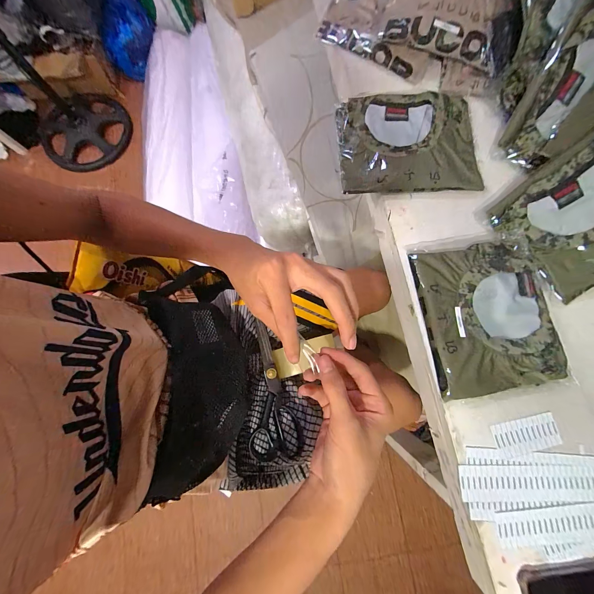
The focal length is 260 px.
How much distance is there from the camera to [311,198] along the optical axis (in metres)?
0.788

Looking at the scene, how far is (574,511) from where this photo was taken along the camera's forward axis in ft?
1.159

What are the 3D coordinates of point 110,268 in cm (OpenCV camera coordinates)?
(-28.4, -4.3, 40.1)

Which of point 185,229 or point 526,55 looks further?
point 526,55

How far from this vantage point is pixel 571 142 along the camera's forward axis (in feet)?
1.338

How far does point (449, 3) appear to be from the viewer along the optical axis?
1.401 ft

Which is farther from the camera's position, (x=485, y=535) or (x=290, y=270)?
(x=485, y=535)

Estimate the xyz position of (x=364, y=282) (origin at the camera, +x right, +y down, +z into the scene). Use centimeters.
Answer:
(14.4, -3.1, 55.5)

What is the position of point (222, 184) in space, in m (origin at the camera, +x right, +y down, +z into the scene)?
(-0.340, -0.517, 1.203)

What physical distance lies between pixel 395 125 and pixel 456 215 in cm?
18.7

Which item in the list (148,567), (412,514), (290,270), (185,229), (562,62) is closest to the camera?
(290,270)

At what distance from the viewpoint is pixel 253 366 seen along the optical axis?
1.369 feet

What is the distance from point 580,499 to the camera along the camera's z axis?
1.167ft

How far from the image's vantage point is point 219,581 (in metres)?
0.254

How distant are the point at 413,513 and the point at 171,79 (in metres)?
2.437

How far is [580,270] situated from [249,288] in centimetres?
50.4

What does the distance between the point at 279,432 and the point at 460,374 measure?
0.932 ft

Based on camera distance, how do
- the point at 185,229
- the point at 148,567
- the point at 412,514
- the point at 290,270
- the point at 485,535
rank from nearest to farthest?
the point at 290,270 → the point at 185,229 → the point at 485,535 → the point at 148,567 → the point at 412,514

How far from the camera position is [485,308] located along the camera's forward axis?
1.269 feet

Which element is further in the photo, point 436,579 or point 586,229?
point 436,579

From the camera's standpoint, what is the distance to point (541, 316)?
0.382 metres

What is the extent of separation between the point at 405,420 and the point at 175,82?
1859 mm

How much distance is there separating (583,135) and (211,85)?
142.7cm
